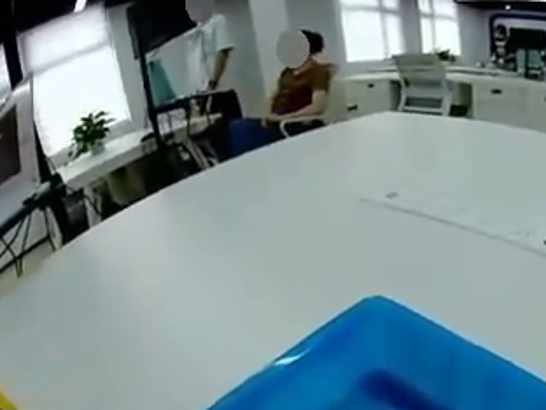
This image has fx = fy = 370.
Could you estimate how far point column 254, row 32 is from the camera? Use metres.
about 4.060 m
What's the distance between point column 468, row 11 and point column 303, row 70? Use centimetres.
about 453.6 cm
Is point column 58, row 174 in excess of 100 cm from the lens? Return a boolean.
false
